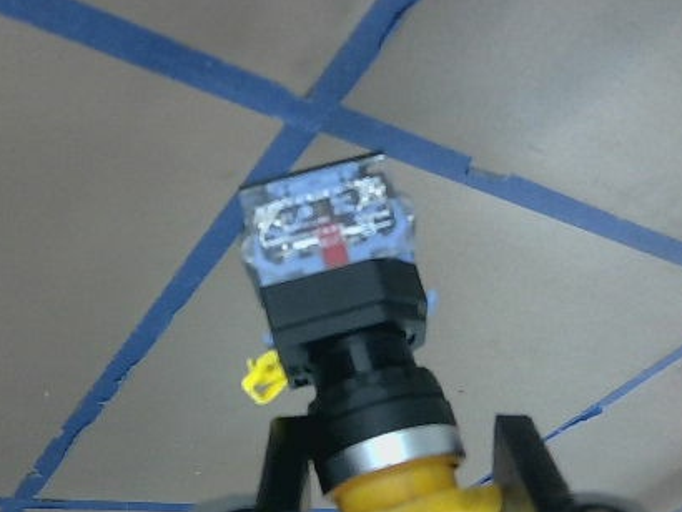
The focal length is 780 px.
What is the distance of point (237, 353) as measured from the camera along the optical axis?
0.949 feet

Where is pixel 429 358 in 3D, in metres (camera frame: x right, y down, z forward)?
(0.037, 0.043, 0.324)

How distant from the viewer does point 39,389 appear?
0.919 ft

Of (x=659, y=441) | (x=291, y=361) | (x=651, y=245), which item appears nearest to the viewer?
(x=291, y=361)

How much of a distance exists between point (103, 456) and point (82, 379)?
0.207ft

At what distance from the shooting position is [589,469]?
1.569 feet

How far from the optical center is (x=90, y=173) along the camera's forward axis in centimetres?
20.6

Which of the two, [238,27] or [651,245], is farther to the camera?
[651,245]

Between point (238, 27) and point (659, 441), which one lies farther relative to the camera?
point (659, 441)

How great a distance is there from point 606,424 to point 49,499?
0.944ft

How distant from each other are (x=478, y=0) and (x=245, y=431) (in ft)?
0.712

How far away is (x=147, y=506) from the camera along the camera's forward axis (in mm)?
378

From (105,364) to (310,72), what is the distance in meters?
0.140

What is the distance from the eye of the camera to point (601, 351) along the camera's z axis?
35.4 centimetres

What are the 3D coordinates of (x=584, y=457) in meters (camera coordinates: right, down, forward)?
(0.145, 0.120, 0.460)

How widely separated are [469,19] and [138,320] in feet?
0.474

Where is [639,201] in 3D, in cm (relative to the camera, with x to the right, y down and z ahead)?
(10.4, -1.9, 27.0)

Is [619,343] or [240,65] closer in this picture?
[240,65]

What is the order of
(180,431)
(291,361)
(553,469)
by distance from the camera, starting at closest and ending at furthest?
(553,469) < (291,361) < (180,431)

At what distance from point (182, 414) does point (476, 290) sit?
0.129 m

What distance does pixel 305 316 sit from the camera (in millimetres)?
148

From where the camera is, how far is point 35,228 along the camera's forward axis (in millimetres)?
218

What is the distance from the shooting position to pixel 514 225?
0.869 ft
